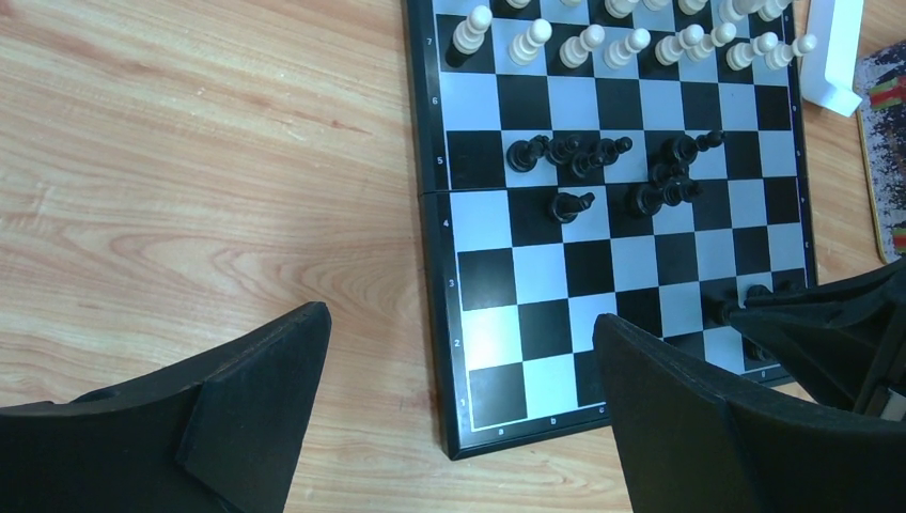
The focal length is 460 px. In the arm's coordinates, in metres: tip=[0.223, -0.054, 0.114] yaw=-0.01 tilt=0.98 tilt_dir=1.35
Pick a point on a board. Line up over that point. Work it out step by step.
Board: at (530, 275)
Spot straight below the gripper: (402, 307)
Offset right in the picture: about 0.068 m
Offset up in the picture: about 0.019 m
Picture right, in the arm's axes = (cos(yaw), sin(yaw)) = (cos(-0.01), sin(-0.01)) = (1.000, -0.010)
Picture up, in the arm's axes = (-sin(yaw), cos(yaw)) = (0.010, 1.000)
Move = offset right * picture right + offset up * picture up = 0.068 * (1.000, -0.010) + 0.019 * (0.010, 1.000) = (0.068, 0.018) m
Target = tip + move = (0.223, -0.054) + (0.068, 0.018) = (0.291, -0.036) m
Length of the move = sqrt(0.068^2 + 0.018^2) = 0.070 m
Lined up to begin with (within 0.02 m)? 0.070 >= 0.02, so no
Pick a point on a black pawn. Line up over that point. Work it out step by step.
Black pawn: at (567, 205)
Spot straight below the gripper: (402, 307)
Offset right in the picture: about 0.085 m
Offset up in the picture: about 0.058 m
Picture right, in the arm's axes = (cos(yaw), sin(yaw)) = (cos(-0.01), sin(-0.01)) = (1.000, -0.010)
Picture up, in the arm's axes = (-sin(yaw), cos(yaw)) = (0.010, 1.000)
Move = offset right * picture right + offset up * picture up = 0.085 * (1.000, -0.010) + 0.058 * (0.010, 1.000) = (0.086, 0.057) m
Target = tip + move = (0.223, -0.054) + (0.086, 0.057) = (0.309, 0.003) m
Length of the move = sqrt(0.086^2 + 0.057^2) = 0.103 m
Lined up to begin with (within 0.02 m)? 0.103 >= 0.02, so no
